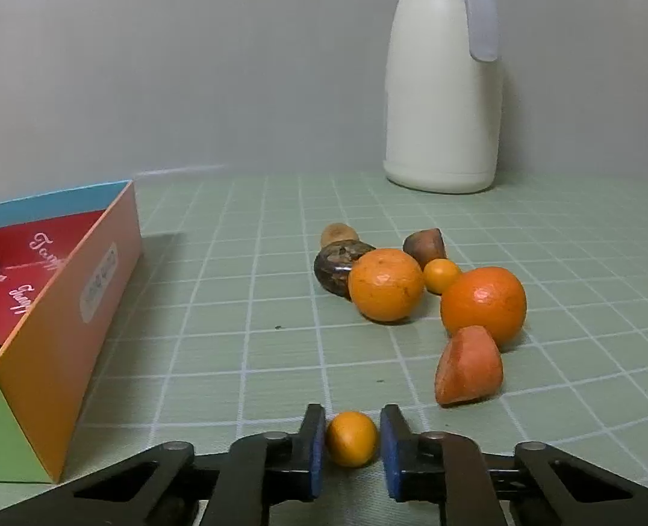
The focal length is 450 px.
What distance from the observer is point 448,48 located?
15.48 inches

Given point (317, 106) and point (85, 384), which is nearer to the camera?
point (85, 384)

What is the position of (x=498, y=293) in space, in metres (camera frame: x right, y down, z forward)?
(0.078, 0.013, 0.192)

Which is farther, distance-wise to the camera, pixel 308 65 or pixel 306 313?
pixel 308 65

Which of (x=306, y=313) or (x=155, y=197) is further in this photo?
(x=155, y=197)

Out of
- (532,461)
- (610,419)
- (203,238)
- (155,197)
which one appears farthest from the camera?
(155,197)

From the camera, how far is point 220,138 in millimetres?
552

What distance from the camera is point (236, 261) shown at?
318 mm

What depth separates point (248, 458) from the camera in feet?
0.291

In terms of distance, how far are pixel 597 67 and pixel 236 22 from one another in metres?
0.499

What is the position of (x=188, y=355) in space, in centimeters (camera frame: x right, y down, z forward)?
(-6.8, 4.5, 21.5)

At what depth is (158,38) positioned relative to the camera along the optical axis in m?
0.495

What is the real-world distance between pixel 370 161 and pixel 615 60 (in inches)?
16.24

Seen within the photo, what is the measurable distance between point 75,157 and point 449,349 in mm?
571

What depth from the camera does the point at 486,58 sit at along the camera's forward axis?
1.162 feet

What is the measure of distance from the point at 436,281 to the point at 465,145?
236 mm

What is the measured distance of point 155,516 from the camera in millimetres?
67

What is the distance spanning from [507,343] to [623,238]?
0.240m

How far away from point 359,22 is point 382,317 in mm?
428

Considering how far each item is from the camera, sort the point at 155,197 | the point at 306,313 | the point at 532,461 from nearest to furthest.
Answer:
the point at 532,461, the point at 306,313, the point at 155,197

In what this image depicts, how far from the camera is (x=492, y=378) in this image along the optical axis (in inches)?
6.36

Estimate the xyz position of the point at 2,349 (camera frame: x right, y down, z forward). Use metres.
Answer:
(-0.105, 0.025, 0.117)

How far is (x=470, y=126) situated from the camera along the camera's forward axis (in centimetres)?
42.7
